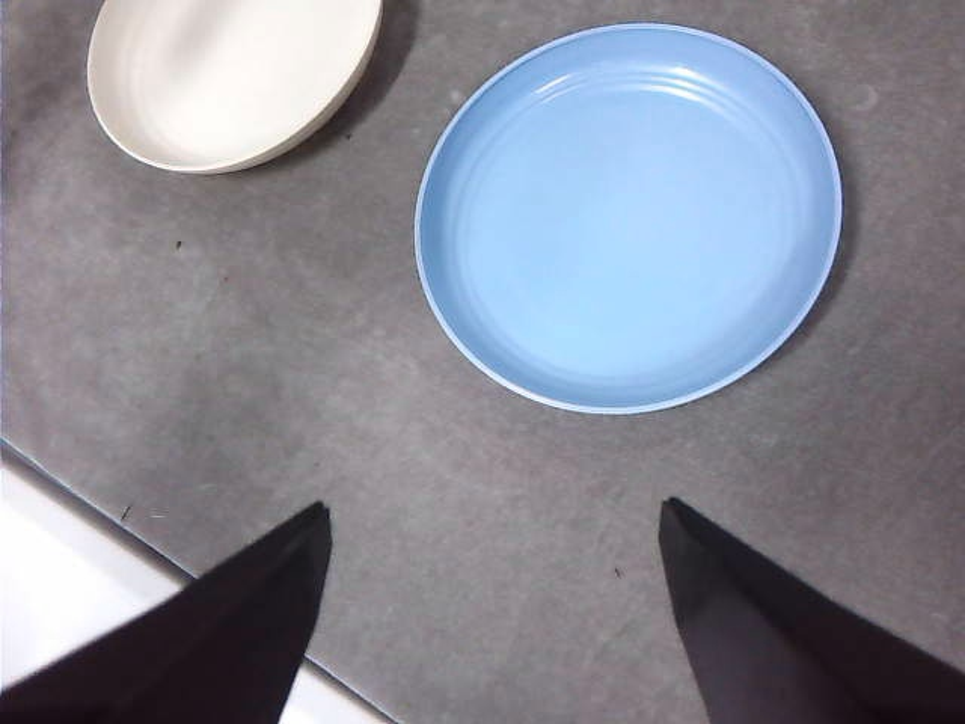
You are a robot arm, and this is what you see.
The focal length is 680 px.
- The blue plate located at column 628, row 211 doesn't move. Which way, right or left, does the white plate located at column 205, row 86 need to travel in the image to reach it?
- right
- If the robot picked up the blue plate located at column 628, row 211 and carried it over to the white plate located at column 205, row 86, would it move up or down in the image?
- up
